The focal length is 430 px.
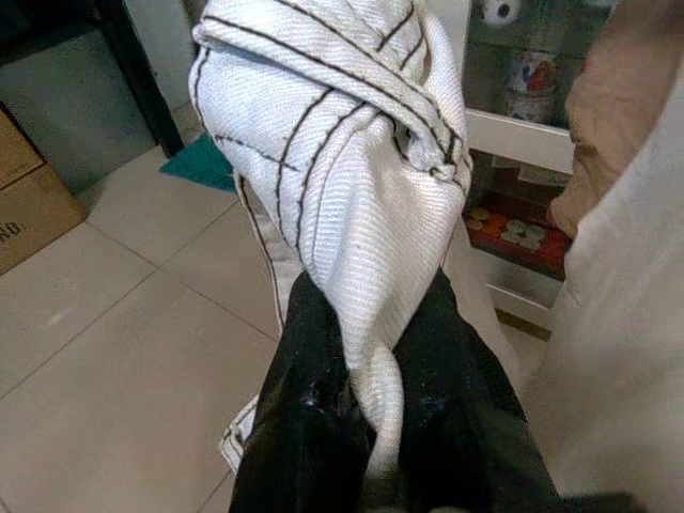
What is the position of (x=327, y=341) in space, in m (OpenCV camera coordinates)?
(-0.003, 0.013, 0.061)

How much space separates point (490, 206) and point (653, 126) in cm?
70.3

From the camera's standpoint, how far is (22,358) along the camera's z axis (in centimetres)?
95.6

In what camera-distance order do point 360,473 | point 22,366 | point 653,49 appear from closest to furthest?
1. point 360,473
2. point 653,49
3. point 22,366

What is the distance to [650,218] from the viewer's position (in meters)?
0.226

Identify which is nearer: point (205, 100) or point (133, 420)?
point (205, 100)

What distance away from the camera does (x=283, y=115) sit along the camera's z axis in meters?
0.073

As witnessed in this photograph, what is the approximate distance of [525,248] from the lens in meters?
0.873

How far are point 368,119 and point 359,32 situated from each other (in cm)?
1.7

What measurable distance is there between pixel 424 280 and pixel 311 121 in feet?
0.105

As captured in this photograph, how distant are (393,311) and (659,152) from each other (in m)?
0.223

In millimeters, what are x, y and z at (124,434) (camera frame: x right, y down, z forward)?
(-429, 350, 818)

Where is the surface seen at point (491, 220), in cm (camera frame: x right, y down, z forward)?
(30.3, -6.6, 91.5)

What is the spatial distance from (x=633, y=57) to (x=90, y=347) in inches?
42.81

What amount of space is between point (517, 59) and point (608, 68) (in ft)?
1.469

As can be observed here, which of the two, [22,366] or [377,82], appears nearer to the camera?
[377,82]

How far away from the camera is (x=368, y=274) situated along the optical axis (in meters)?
0.061

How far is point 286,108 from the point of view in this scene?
0.073 metres

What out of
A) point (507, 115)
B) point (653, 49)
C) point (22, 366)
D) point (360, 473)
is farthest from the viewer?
point (22, 366)

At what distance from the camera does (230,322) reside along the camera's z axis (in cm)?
98.8

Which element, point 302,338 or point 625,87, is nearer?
point 302,338

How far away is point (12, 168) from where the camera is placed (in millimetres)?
1133

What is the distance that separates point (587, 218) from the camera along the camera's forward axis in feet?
0.901
